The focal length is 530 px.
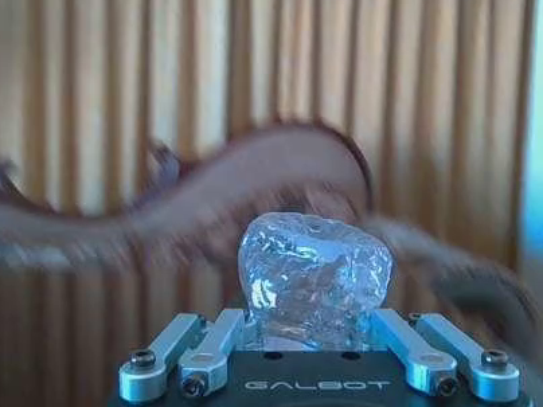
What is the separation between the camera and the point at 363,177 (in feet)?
6.57

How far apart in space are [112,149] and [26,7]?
0.74m

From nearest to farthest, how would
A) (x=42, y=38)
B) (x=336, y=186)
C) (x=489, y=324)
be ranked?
(x=489, y=324), (x=336, y=186), (x=42, y=38)

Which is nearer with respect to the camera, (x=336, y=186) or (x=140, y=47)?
(x=336, y=186)

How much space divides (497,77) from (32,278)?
2.51m

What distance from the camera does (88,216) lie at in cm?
194.8

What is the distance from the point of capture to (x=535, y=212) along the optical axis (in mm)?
2183

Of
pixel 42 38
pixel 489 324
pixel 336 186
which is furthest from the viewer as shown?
pixel 42 38

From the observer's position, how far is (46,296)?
653mm

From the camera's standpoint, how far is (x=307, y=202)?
67.86 inches

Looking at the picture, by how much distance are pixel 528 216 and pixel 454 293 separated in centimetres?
123.5

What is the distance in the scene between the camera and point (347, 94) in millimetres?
2574

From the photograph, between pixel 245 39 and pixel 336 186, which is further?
pixel 245 39

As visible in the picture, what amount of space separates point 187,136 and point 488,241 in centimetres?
162.0

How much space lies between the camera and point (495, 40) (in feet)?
8.54

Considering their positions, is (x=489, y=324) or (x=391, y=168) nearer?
(x=489, y=324)

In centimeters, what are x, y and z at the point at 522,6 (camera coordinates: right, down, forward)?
(124.8, -98.4, 256.3)

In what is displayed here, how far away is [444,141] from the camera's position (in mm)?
2608

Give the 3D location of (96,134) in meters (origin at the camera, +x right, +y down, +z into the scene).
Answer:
(-0.811, -0.319, 2.432)

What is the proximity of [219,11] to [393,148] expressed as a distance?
3.495 feet

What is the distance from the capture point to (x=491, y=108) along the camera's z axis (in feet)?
8.66

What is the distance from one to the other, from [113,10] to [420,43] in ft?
4.84

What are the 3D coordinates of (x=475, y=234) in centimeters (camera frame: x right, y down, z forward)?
(105.2, 15.8, 271.5)
